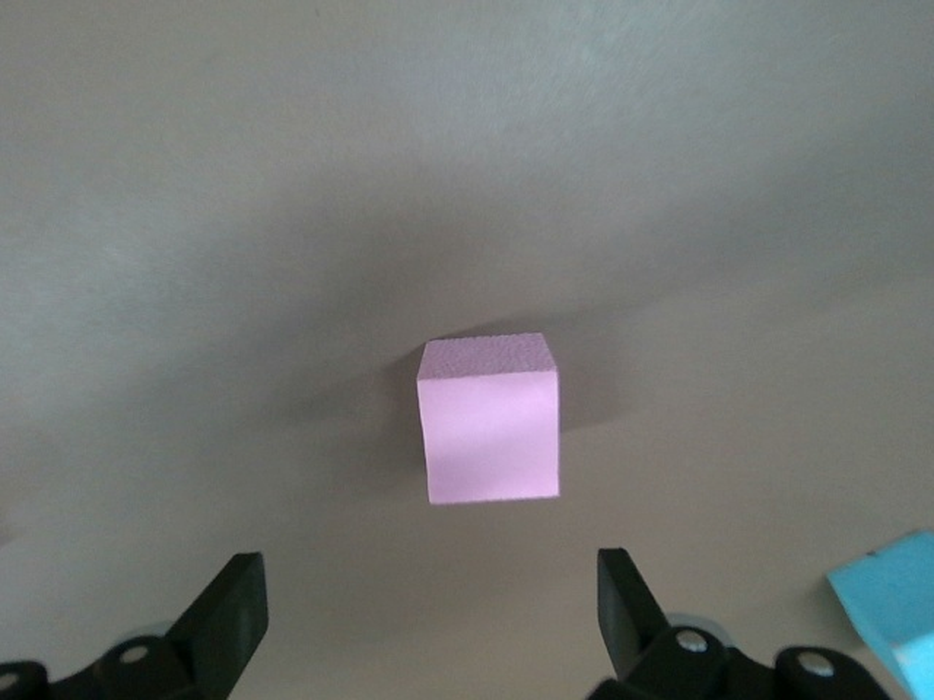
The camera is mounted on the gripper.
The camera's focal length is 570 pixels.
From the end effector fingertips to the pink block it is 0.086 m.
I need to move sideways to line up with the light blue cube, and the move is 0.252 m right.
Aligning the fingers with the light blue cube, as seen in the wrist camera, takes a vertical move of 0.096 m down.
